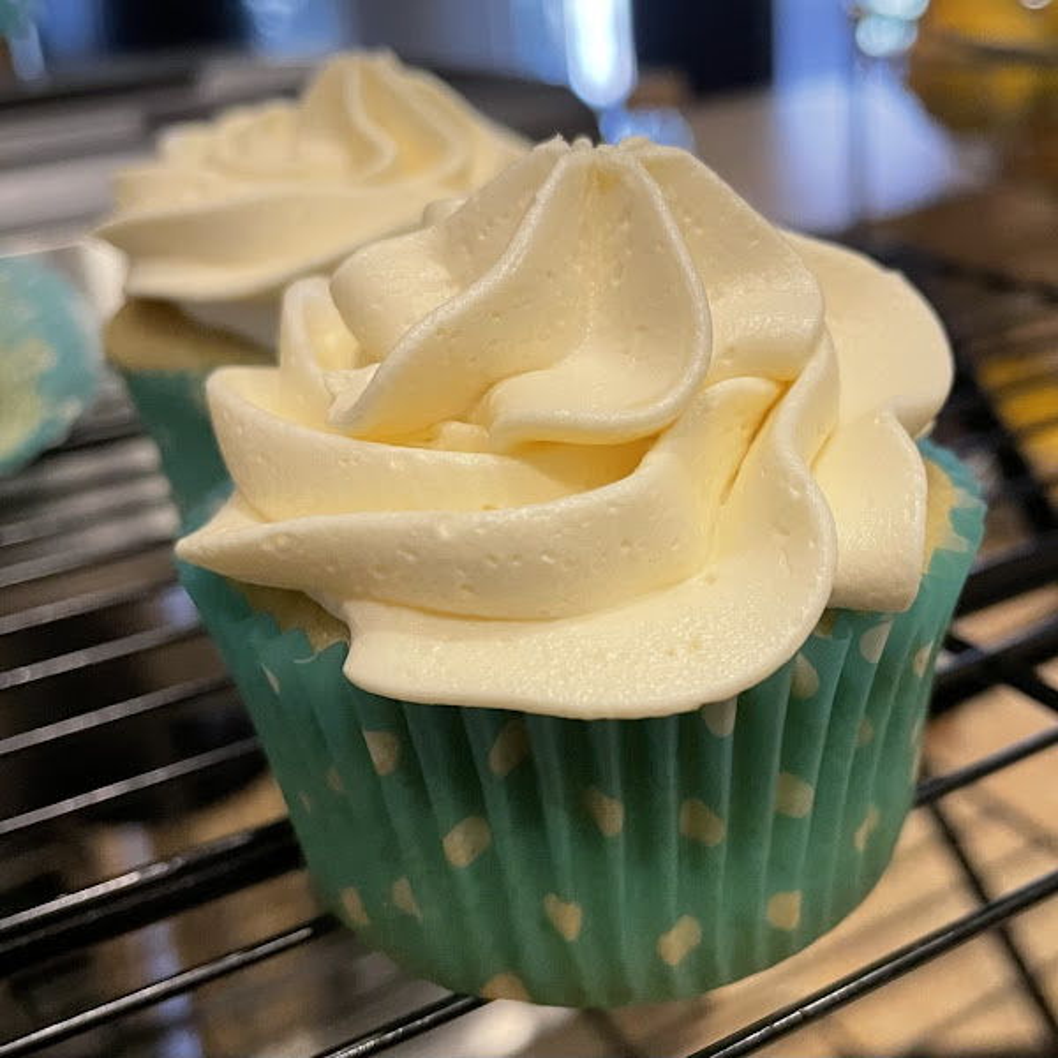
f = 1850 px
<question>Estimate how far from the lens the second cupcake in background @ 272,226 is. Use inches.</question>
<answer>approximately 9.8 inches</answer>
<question>Please report the distance between the lens and the teal cupcake liner @ 605,804. Use inches.</question>
<answer>approximately 6.3 inches</answer>
<question>farther from camera: the surface at 663,745 than the surface at 44,706? (yes/no)</question>
<answer>no</answer>
<question>At what distance from the camera does the cupcake @ 588,577 appear, in inches?</question>
<answer>approximately 6.1 inches</answer>
<question>What is the depth value of the surface at 304,672, in inches?</question>
<answer>approximately 6.4 inches</answer>
<question>Looking at this photo, what's the depth of the surface at 330,469, in inches?</question>
<answer>approximately 6.5 inches</answer>
<question>Q: distance between the cupcake @ 588,577 and the teal cupcake liner @ 605,804, in inches?</question>
<answer>approximately 0.8 inches</answer>
